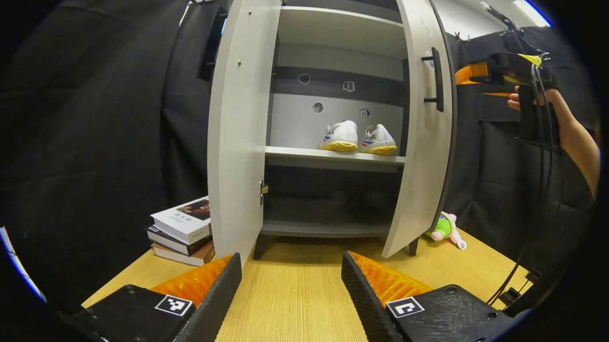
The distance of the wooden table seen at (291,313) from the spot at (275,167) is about 50.5 cm.
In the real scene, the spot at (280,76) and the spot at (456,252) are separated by 89.0 cm, point to point.
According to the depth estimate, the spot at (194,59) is 72.9 cm from the camera.
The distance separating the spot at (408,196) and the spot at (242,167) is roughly 26.4 cm.
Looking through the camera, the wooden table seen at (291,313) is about 31.7 cm away.
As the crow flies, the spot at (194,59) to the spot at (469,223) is 182.4 cm.
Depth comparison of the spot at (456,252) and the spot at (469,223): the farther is the spot at (469,223).
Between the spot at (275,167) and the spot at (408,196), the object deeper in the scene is the spot at (275,167).
